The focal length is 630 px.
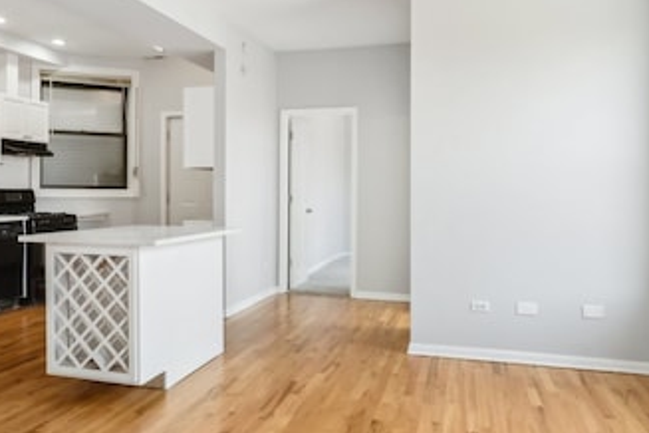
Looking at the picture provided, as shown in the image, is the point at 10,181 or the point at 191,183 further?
the point at 191,183

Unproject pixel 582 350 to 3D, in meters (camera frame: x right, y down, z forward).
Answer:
(1.65, 0.86, 4.32)

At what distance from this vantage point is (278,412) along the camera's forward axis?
3318 millimetres

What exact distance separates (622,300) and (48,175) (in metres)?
5.86

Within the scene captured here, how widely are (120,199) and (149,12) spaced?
3807 mm

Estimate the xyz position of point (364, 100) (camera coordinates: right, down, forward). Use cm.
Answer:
(40, -125, 677)

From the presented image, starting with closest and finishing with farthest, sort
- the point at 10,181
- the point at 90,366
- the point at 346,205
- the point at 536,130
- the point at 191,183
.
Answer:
the point at 90,366 < the point at 536,130 < the point at 10,181 < the point at 191,183 < the point at 346,205

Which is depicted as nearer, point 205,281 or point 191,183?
point 205,281

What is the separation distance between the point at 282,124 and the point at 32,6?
9.40 feet

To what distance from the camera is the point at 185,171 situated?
7.62 metres

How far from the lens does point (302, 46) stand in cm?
667

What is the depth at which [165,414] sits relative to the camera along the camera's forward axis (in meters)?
3.21

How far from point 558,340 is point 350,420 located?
1800 millimetres

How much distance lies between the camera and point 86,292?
355 cm

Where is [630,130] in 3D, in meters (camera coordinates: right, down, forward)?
(1.90, -0.55, 4.17)

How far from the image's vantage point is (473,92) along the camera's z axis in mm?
4371

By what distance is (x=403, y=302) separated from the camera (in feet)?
21.8

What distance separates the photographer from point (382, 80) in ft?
22.0

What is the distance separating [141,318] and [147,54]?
4556 mm

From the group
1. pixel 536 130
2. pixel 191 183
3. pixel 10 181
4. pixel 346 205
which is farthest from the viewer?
pixel 346 205

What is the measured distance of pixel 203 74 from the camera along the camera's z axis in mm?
7577

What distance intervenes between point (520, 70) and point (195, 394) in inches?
115
